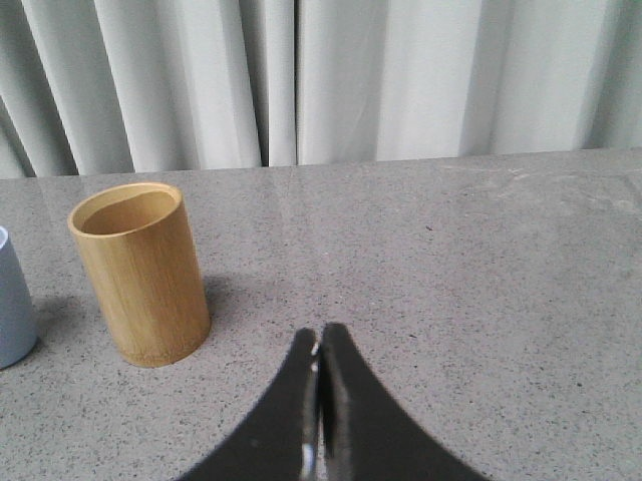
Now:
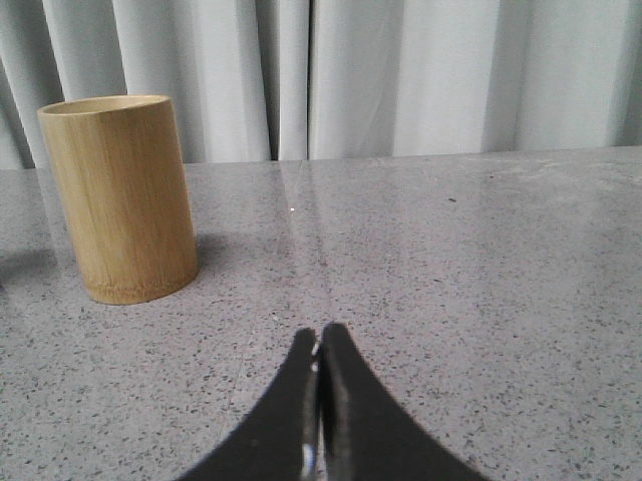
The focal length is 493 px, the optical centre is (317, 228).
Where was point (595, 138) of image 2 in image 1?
[564, 141]
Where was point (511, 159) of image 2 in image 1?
[485, 168]
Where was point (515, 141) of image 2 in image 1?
[491, 142]
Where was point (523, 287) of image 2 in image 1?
[481, 343]
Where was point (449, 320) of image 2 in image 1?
[420, 383]
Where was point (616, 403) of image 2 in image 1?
[539, 472]
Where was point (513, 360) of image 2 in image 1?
[467, 428]
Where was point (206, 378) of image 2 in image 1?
hidden
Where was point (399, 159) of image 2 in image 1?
[382, 166]
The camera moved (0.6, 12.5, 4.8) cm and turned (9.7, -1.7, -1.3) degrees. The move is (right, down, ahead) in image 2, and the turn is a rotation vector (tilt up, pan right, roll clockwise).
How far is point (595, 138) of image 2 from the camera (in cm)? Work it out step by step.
Same point in image 1: (564, 141)
Lens distortion: small
With the camera's turn undone = (564, 141) rotated by (-9.7, 1.7, 1.3) degrees = (580, 230)
Disparity in y = 230 - 138 = 92 px
Pixels from centre = 230 - 228 = 2 px
Depth = (focal length * move down - pixels from centre * move ahead) / disparity = (493 * 12.5 - 2 * 4.8) / 92 = (6162.5 - 9.6) / 92 = 6152.9 / 92 = 66.9 cm
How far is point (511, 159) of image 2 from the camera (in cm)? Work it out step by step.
Same point in image 1: (485, 168)
Lens distortion: small
With the camera's turn undone = (485, 168) rotated by (-9.7, 1.7, 1.3) degrees = (501, 256)
Disparity in y = 256 - 159 = 97 px
Pixels from centre = 256 - 228 = 28 px
Depth = (focal length * move down - pixels from centre * move ahead) / disparity = (493 * 12.5 - 28 * 4.8) / 97 = (6162.5 - 134.4) / 97 = 6028.1 / 97 = 62.1 cm
